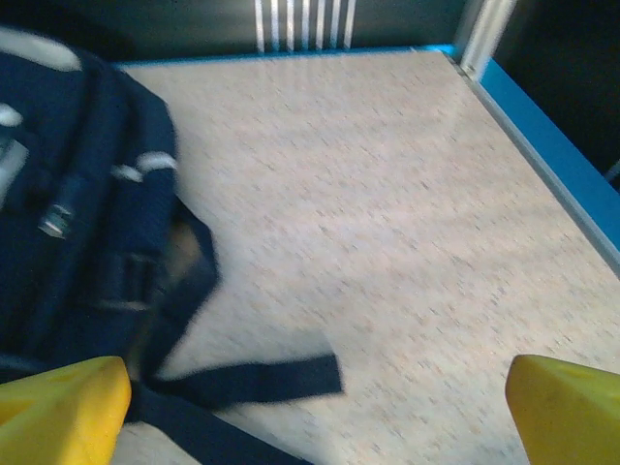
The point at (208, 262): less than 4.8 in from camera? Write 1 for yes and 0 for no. 0
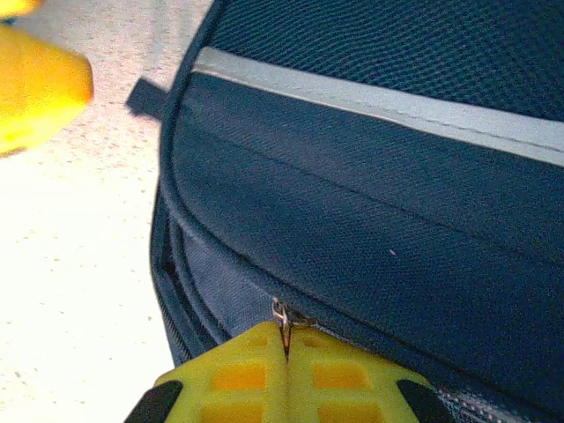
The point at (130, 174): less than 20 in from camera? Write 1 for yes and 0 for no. 1
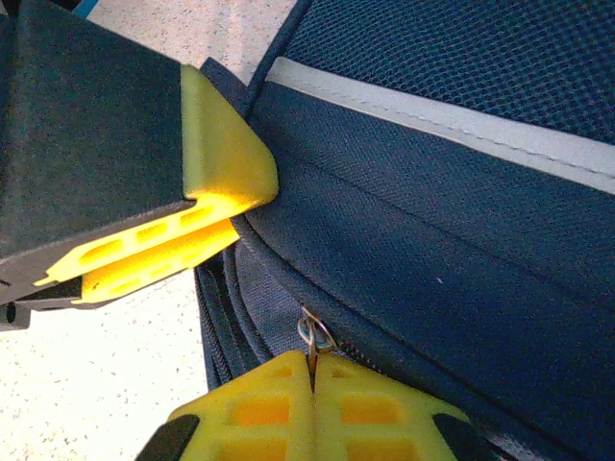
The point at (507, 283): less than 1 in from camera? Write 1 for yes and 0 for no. 0
